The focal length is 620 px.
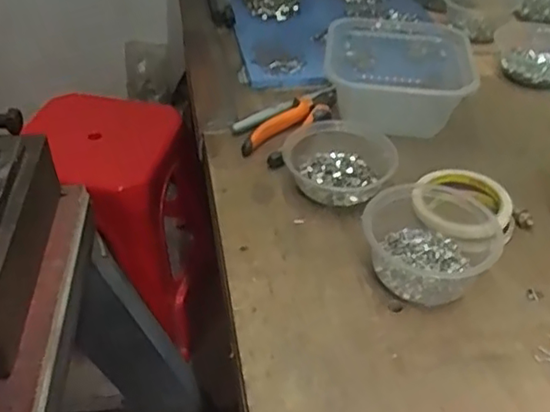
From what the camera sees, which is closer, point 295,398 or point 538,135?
point 295,398

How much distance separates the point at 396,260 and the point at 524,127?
303 mm

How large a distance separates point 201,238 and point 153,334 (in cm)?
62.5

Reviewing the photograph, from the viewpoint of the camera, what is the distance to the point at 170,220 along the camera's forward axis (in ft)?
5.01

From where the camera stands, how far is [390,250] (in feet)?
1.80

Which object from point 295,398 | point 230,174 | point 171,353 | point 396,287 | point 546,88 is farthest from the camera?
point 171,353

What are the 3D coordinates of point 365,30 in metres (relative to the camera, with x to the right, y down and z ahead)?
(0.117, -0.228, 0.794)

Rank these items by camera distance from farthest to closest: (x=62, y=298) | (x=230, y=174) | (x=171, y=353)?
(x=171, y=353) → (x=230, y=174) → (x=62, y=298)

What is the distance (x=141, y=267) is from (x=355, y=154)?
2.243ft

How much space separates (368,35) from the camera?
0.80m

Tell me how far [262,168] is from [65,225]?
21.3 cm

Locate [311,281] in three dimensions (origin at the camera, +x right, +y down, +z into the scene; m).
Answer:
(0.032, 0.067, 0.547)

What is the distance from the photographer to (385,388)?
1.538ft

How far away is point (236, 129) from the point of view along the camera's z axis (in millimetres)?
709

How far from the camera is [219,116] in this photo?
28.22 inches

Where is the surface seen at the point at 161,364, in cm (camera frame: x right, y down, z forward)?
(-16.0, 22.3, 87.2)

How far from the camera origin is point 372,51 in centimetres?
80.9

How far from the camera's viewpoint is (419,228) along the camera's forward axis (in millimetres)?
571

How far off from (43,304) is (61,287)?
2.2 centimetres

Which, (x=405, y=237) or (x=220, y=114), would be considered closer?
(x=405, y=237)

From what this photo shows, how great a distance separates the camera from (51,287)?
0.58m

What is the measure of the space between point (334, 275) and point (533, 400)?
190mm

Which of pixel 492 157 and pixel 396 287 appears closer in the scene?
pixel 396 287
